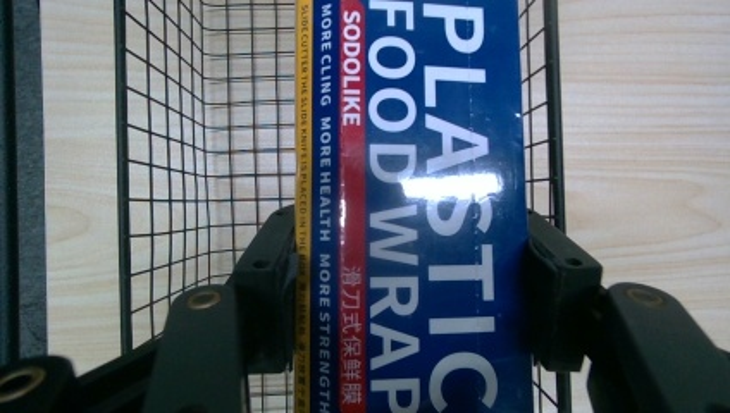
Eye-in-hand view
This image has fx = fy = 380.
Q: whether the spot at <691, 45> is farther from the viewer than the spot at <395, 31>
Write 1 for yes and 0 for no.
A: 1
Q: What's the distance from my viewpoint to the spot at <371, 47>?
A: 68 millimetres
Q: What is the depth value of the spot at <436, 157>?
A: 69 millimetres
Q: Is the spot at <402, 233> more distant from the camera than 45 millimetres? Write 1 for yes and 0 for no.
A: 1
